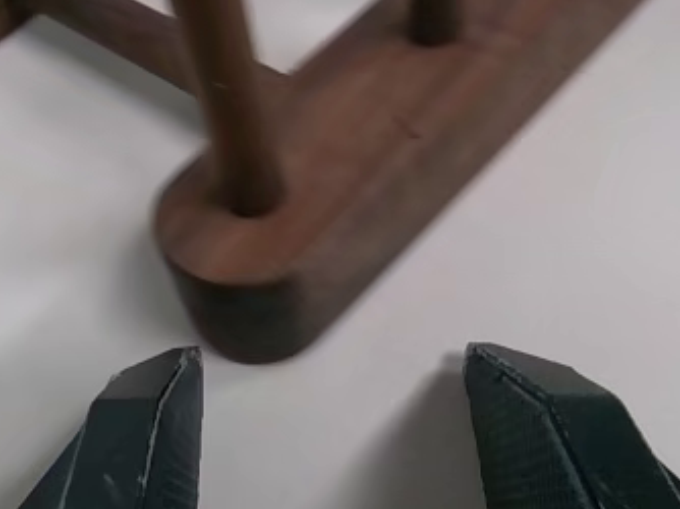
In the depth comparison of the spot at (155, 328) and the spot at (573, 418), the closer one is the spot at (573, 418).
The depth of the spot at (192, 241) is 101 millimeters.
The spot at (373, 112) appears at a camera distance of 113 millimeters.
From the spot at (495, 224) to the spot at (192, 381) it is 51 millimeters.
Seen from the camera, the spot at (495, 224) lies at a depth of 124 millimeters.
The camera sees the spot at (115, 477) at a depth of 70 millimeters.
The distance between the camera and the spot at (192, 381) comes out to 105 millimeters.
